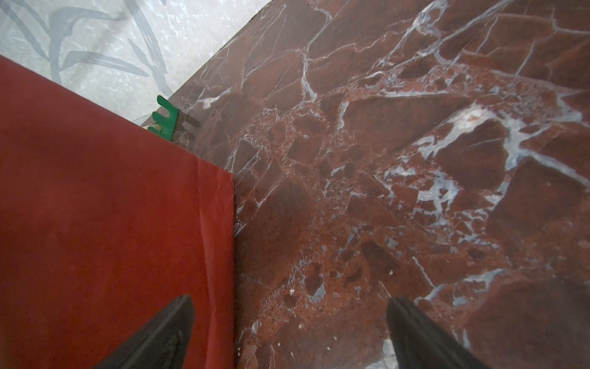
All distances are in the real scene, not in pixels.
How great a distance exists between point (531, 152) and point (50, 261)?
28.7 cm

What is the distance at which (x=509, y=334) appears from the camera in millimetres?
116

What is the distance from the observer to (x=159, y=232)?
16.4 centimetres

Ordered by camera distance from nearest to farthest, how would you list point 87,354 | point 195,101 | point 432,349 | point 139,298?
point 432,349
point 87,354
point 139,298
point 195,101

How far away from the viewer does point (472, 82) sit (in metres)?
0.160

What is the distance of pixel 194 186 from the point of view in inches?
8.21

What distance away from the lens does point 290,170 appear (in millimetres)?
224

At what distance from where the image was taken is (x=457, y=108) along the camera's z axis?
0.526 ft

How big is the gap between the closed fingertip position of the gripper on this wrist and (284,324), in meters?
0.106

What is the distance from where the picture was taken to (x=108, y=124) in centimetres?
14.7

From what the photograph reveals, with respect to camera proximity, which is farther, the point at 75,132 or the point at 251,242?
the point at 251,242

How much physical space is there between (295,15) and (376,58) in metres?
0.158

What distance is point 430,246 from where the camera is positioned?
145mm

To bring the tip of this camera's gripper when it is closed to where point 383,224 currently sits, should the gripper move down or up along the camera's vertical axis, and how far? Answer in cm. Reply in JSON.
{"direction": "up", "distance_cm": 2.2}

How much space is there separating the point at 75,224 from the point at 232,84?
270 mm

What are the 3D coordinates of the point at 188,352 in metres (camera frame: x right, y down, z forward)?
(-0.079, 0.123, 0.163)

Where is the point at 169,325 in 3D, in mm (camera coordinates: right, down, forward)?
(-45, 49, 77)

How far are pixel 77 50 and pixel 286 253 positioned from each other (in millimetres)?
497

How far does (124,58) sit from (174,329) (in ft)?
1.620

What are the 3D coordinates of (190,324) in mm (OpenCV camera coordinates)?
(-45, 59, 94)

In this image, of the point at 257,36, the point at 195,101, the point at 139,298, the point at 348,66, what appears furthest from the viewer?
the point at 195,101

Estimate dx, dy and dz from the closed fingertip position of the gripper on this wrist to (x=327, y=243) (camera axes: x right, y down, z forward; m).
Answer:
(0.033, -0.003, 0.087)

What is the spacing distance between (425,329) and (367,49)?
234mm

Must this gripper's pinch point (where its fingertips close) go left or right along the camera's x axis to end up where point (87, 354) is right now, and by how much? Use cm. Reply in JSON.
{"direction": "left", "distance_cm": 10.8}

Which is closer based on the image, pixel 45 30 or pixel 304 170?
pixel 304 170

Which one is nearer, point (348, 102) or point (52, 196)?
point (52, 196)

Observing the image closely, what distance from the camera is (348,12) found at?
0.809ft
